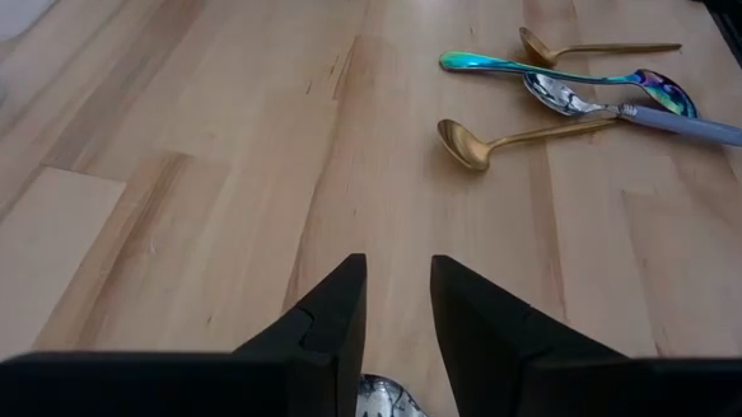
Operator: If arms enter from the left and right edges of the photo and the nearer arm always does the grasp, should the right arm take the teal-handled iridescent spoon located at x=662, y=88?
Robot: Yes.
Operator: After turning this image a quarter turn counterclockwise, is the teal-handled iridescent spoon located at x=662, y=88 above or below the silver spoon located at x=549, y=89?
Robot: Above.
